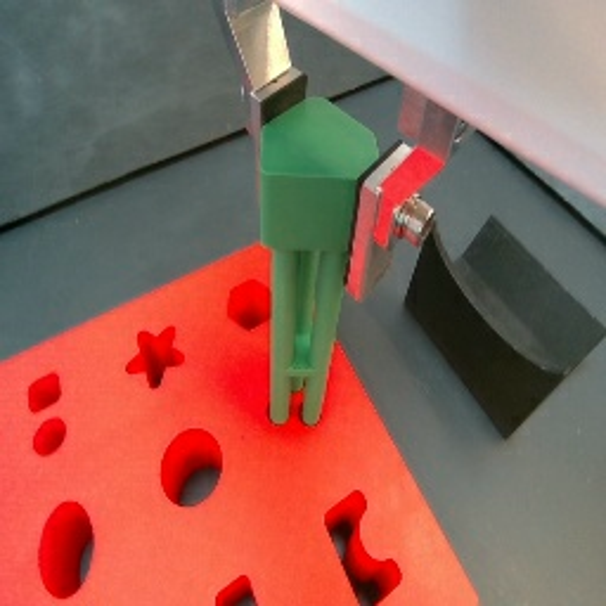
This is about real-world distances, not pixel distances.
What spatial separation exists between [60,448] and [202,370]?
8.8 centimetres

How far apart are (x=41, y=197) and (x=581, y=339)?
501 mm

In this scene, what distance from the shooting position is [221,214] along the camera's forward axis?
38.4 centimetres

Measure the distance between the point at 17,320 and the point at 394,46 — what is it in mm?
356

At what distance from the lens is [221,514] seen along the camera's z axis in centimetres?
20.5

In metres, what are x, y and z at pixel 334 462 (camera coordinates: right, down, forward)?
(0.023, 0.071, 0.222)

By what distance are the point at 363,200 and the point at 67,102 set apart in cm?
37.3

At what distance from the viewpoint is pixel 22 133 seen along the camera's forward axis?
353mm

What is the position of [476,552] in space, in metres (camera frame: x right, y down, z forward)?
(0.122, 0.125, 0.247)

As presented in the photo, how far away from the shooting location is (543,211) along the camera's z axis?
16.22 inches

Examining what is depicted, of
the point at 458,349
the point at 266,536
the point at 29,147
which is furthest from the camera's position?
the point at 29,147

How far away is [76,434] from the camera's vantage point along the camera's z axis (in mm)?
222

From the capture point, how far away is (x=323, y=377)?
7.82 inches

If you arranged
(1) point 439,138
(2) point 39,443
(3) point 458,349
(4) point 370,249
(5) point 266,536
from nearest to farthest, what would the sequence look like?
(1) point 439,138
(4) point 370,249
(5) point 266,536
(2) point 39,443
(3) point 458,349

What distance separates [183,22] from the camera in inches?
15.78

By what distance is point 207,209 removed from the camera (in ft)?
1.267

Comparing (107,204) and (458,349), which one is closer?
(458,349)

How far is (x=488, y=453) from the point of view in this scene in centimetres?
27.9

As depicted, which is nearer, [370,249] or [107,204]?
[370,249]

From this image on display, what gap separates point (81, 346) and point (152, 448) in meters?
0.079

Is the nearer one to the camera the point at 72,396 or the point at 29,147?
the point at 72,396

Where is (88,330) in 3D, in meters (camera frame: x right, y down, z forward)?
(-0.144, 0.013, 0.256)

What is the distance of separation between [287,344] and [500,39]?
0.139 metres
